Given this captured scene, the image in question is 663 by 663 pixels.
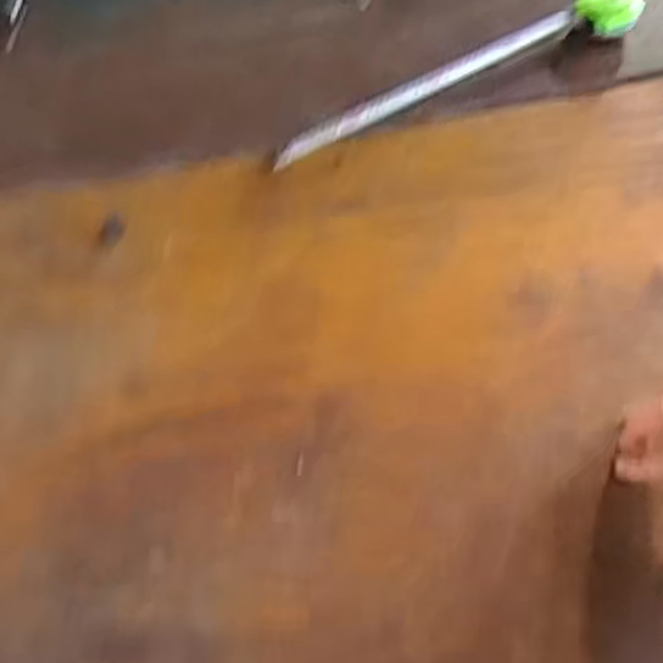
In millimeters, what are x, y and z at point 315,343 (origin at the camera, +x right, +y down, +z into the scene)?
(-15, 11, 798)

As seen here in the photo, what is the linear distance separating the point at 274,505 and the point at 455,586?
0.522 feet

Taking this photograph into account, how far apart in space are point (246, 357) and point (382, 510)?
185mm

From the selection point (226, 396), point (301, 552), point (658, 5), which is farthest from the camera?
point (658, 5)

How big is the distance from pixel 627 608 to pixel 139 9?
836mm

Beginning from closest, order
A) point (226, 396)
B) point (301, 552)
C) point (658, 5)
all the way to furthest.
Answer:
point (301, 552) < point (226, 396) < point (658, 5)

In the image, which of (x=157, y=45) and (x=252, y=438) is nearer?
(x=252, y=438)

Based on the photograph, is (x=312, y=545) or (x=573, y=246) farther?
(x=573, y=246)

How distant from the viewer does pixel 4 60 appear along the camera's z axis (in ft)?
3.402

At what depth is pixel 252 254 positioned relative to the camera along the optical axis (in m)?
0.860

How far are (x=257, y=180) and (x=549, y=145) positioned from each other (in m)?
0.297

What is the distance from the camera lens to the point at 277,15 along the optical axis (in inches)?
40.02

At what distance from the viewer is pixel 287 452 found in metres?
0.749

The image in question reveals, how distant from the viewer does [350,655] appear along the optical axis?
65.6 centimetres

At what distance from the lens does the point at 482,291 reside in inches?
32.34

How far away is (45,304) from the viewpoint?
0.840 m

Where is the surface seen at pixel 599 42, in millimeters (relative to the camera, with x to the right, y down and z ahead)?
(286, -309, 957)

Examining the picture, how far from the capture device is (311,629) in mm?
670

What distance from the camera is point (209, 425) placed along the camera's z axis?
0.766 metres

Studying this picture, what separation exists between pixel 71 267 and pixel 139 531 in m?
0.279

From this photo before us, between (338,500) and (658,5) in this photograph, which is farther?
(658,5)

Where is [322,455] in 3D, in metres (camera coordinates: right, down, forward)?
(-0.008, 0.105, 0.748)

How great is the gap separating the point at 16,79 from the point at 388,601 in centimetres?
73.7
